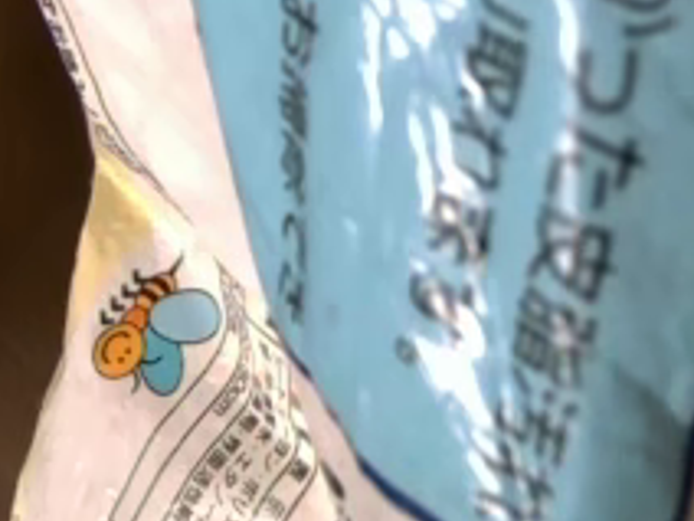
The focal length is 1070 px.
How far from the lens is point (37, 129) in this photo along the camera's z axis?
1.393 ft

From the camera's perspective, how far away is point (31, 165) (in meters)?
0.423

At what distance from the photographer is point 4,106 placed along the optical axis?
436 millimetres

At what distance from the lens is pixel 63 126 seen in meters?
0.416

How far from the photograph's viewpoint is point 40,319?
0.411m

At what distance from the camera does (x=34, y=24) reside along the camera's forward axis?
0.432m

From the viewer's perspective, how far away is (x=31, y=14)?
0.434 metres

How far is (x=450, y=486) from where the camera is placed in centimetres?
6.8

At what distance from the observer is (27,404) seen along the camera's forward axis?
409 mm
